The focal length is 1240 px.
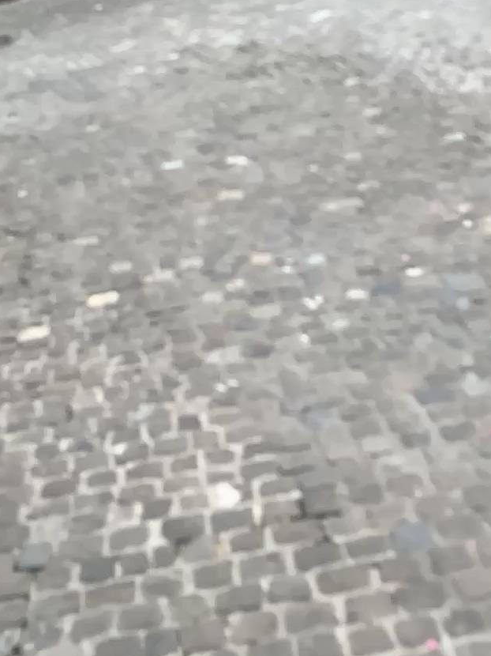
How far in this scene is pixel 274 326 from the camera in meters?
3.94

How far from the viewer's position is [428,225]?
4.61 m

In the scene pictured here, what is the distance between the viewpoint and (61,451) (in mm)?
3378

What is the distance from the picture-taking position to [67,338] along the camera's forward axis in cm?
414

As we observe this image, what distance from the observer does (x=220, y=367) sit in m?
3.71

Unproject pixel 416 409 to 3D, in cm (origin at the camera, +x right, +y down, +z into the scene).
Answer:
(44, 21, 328)

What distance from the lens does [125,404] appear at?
3584 millimetres

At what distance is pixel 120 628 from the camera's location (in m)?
2.60

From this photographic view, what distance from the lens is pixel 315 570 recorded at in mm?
2684

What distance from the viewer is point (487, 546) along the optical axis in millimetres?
2655
